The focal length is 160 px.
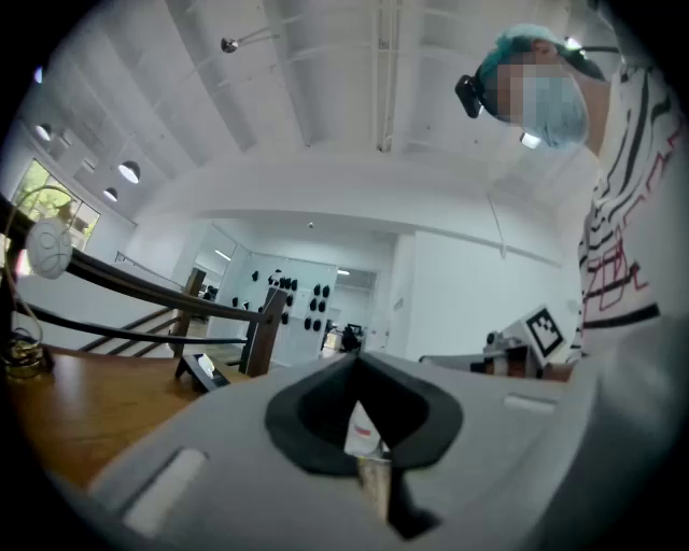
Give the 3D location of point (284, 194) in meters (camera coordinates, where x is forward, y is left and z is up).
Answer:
(1.920, 0.887, 1.055)

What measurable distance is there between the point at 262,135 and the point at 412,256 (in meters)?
3.48

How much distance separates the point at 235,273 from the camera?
3681 millimetres

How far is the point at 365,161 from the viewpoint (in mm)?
2038

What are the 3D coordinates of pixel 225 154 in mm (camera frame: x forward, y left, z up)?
(2566, 2809, 2665)

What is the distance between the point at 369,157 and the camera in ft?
6.79

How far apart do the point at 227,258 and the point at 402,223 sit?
4556 millimetres

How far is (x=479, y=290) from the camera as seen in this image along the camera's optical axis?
1.43 m

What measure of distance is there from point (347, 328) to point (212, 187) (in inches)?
238.38

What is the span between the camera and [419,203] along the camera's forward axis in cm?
173.3

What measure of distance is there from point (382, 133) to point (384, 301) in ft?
10.06

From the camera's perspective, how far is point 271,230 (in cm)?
417.3

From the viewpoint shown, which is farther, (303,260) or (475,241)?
(303,260)

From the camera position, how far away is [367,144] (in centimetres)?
221.7

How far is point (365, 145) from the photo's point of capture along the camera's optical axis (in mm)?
2194

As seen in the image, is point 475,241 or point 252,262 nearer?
point 475,241

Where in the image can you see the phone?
[200, 369]

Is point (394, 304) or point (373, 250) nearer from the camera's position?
point (394, 304)
